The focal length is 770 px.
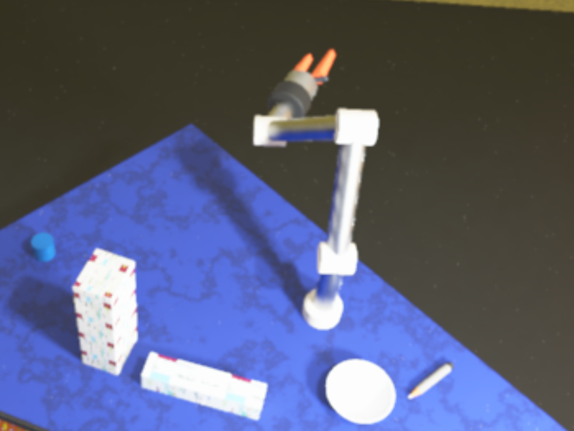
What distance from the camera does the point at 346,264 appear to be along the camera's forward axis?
1292 millimetres

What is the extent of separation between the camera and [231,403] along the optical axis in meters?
1.269

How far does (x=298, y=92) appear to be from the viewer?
4.692 ft

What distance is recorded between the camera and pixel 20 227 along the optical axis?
1481 mm

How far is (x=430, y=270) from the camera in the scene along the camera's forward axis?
9.024 feet
